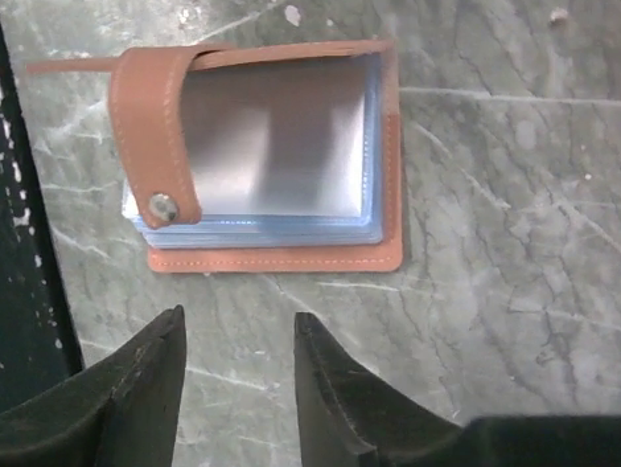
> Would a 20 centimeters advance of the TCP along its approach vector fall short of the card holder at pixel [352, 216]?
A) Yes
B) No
B
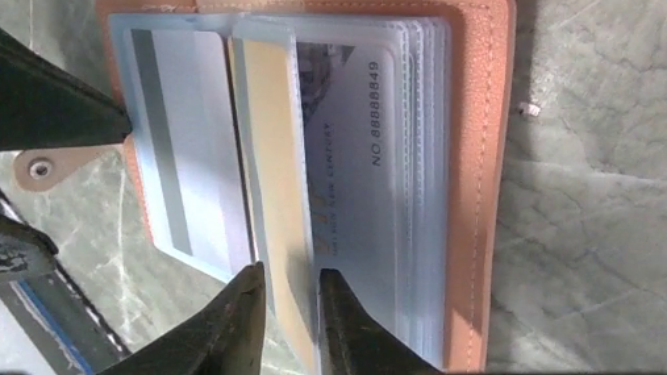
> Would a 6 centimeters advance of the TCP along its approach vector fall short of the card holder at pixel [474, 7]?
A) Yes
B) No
B
